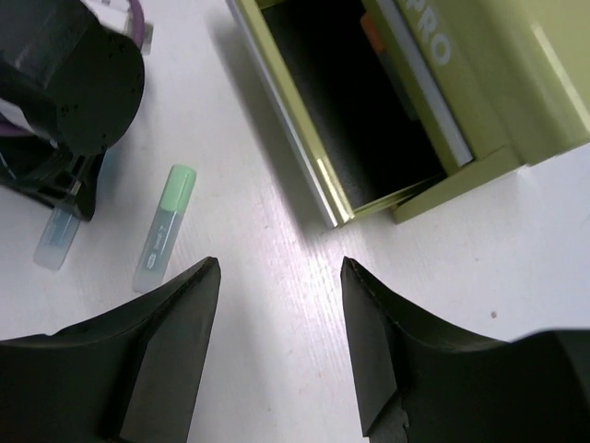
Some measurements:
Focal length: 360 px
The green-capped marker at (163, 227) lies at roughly 325 millimeters from the camera.
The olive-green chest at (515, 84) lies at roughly 171 millimeters from the camera.
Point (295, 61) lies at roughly 357 millimeters from the camera.
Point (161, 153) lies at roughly 344 millimeters from the camera.
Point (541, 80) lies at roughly 162 millimeters from the camera.
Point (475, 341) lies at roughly 70 millimeters from the camera.
